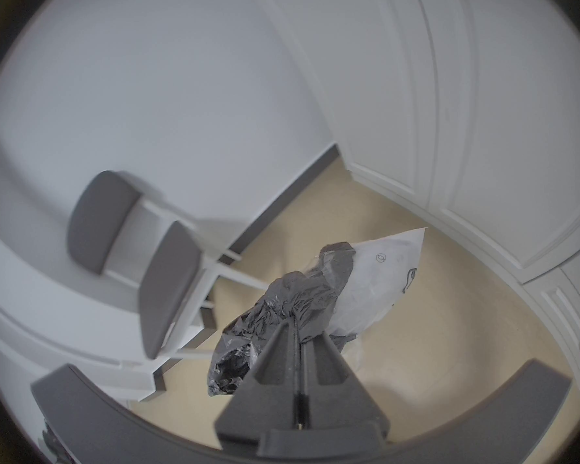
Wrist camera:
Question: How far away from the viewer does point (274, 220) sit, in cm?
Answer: About 94.9cm.

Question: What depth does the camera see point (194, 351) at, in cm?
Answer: Its depth is about 46.0cm.

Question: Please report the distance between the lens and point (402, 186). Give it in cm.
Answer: The depth is 49.5cm.

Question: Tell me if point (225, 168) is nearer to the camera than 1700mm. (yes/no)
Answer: Yes

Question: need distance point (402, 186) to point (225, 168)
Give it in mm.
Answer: 693mm

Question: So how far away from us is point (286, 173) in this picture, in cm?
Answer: 84.0cm, roughly.

